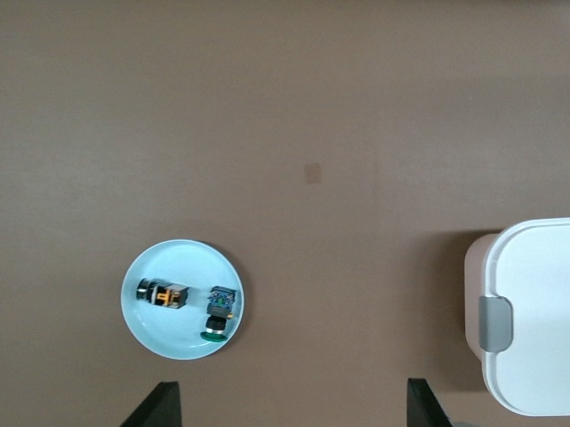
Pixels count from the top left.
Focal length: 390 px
[INFO] width (the light blue plate) (mm): 186
[INFO] camera range to the light blue plate (mm): 593
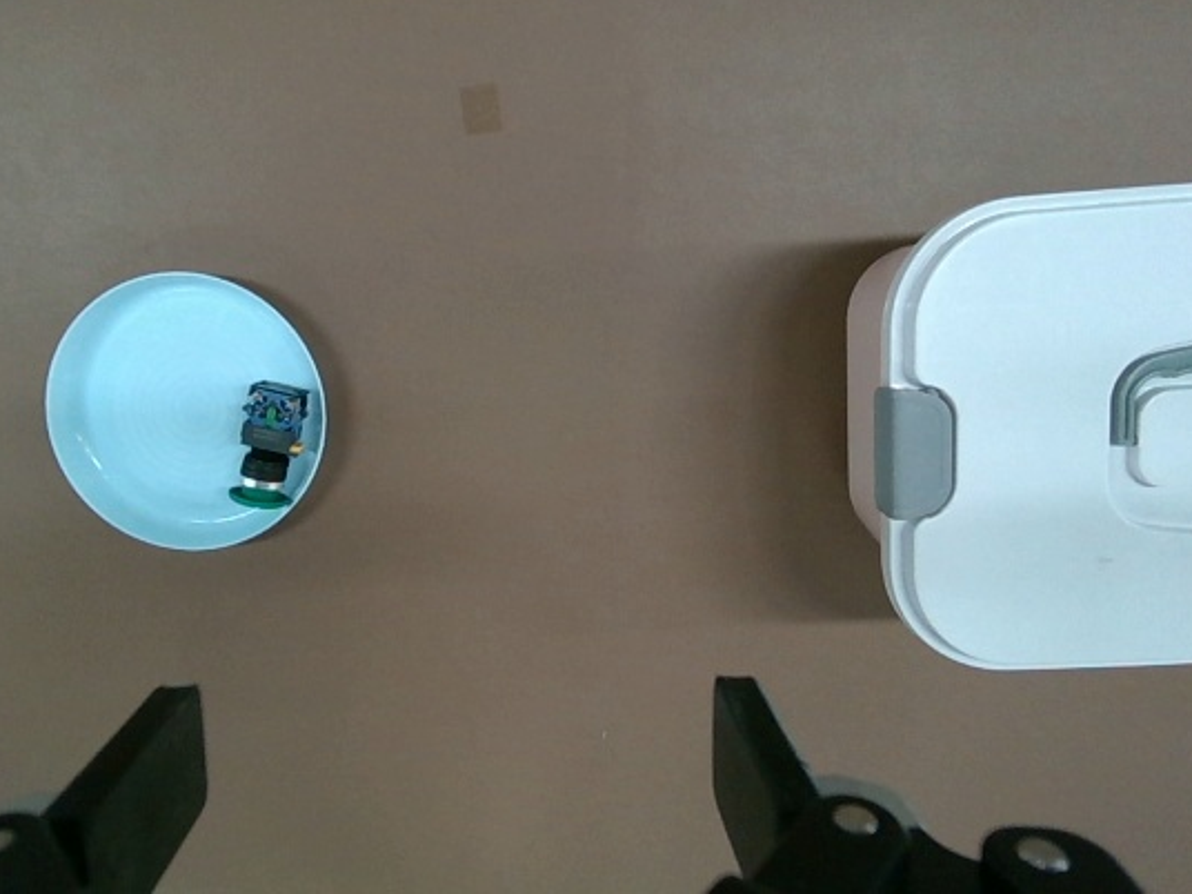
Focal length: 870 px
[INFO] camera range to the light blue plate (mm): 575
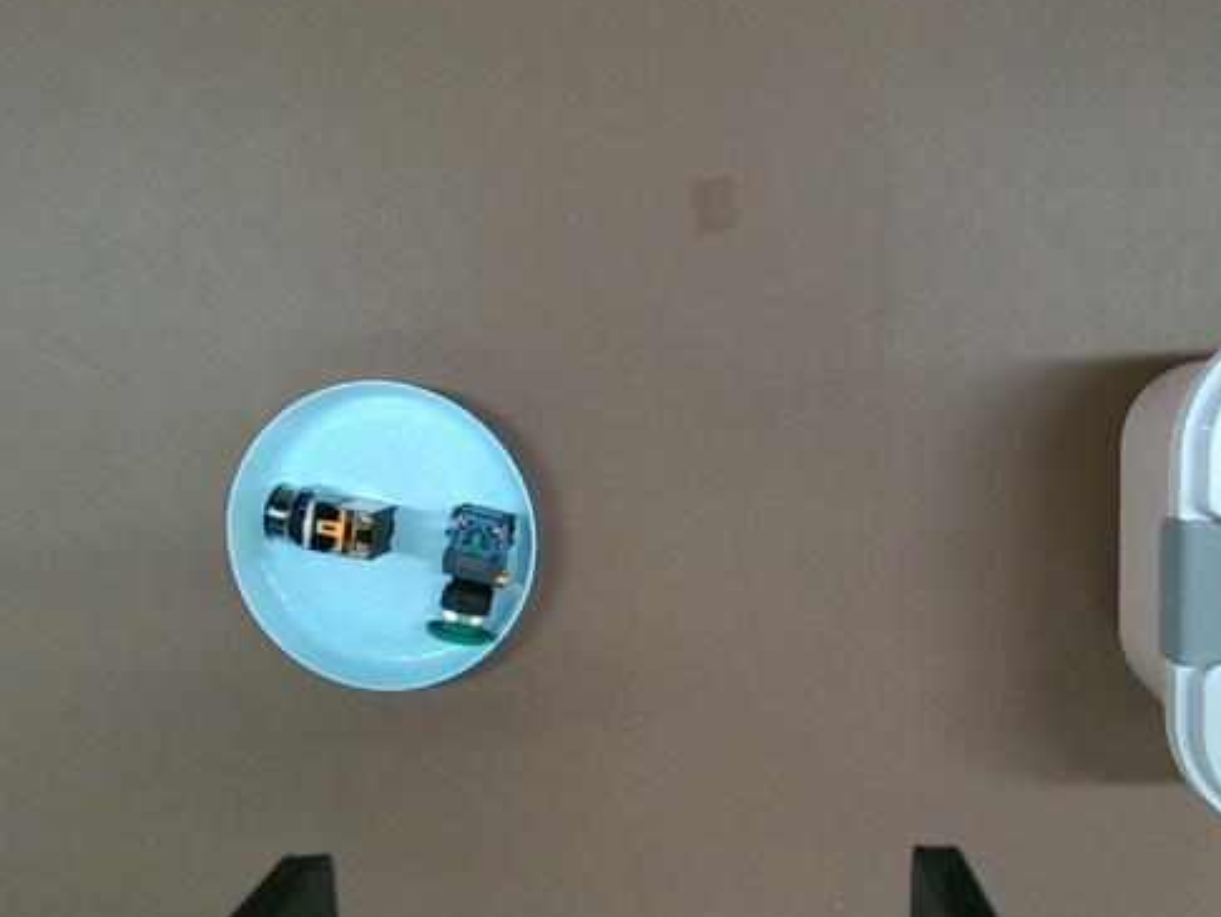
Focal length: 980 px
[INFO] camera range to the light blue plate (mm): 582
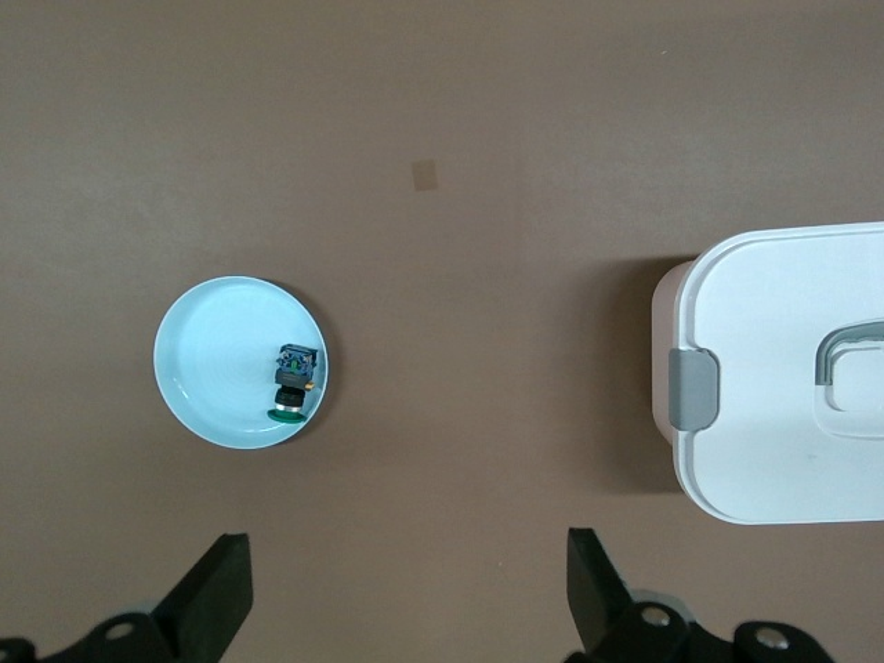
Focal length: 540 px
[INFO] camera range to the light blue plate (mm): 575
